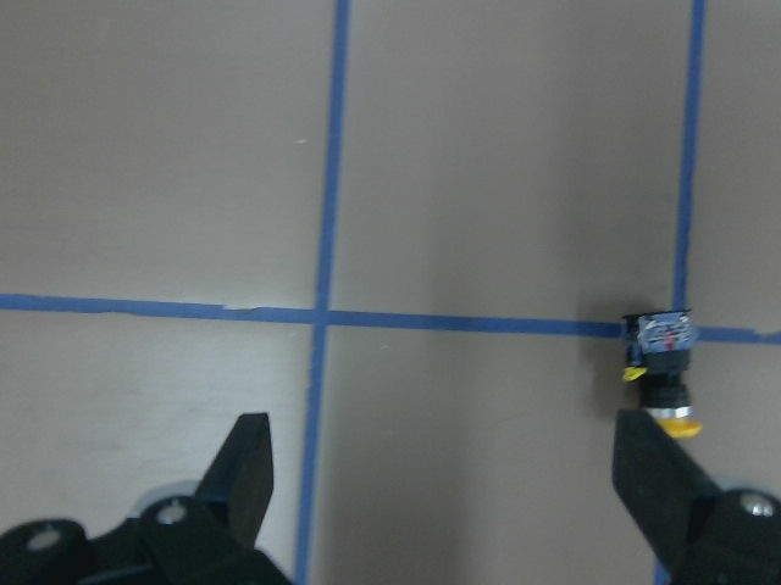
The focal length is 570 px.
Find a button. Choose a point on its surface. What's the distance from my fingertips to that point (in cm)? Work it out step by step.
Where the fingertips would meet: at (441, 429), depth ≈ 15.9 cm
Button: at (659, 366), depth ≈ 35.8 cm
Ahead = object depth − fingertip depth = 35.8 − 15.9 = 19.9 cm
Right of the fingertips ≈ 15.1 cm
Down from the fingertips ≈ 0.9 cm
Total distance = √(ahead² + right² + down²) = √(19.9² + 15.1² + 0.9²) = 25.0 cm
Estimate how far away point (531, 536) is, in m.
0.379
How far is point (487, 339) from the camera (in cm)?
38.0
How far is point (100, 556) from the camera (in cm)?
9.8
